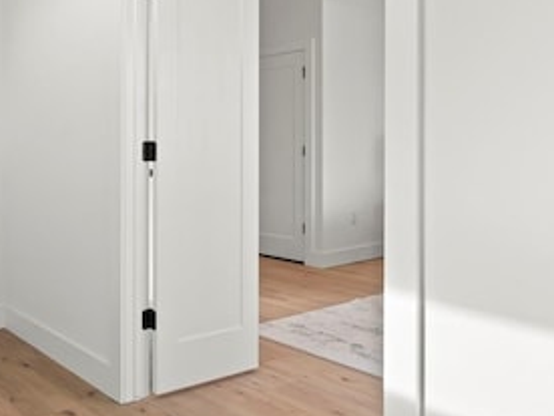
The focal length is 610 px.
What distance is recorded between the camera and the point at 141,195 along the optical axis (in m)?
2.66

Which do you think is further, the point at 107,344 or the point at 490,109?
the point at 107,344

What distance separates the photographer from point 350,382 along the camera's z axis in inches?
124

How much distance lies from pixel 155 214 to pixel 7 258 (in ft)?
4.62

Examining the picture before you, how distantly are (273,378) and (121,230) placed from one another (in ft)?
3.62

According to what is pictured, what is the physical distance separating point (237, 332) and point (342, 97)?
370 cm

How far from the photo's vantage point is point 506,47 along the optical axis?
145 centimetres

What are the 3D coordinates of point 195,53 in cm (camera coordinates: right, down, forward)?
(-39, -74, 283)

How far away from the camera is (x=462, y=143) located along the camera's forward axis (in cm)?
153

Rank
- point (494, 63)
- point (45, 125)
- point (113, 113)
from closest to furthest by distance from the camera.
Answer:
point (494, 63)
point (113, 113)
point (45, 125)

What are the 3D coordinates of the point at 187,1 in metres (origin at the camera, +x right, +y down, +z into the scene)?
(-0.42, -0.97, 2.76)

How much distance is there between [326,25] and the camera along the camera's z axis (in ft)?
19.7

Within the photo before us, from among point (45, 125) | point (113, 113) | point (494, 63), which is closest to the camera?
point (494, 63)

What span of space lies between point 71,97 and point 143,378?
4.58ft

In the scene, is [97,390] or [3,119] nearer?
[97,390]

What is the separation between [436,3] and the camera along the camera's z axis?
5.05ft

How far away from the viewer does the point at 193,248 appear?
9.48ft

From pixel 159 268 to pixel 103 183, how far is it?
0.47 metres

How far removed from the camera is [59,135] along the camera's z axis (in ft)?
9.79

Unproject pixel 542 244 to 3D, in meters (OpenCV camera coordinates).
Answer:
(0.54, 0.07, 1.44)

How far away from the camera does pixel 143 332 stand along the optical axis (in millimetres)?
2720

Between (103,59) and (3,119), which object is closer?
(103,59)

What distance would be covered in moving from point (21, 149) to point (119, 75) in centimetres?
112
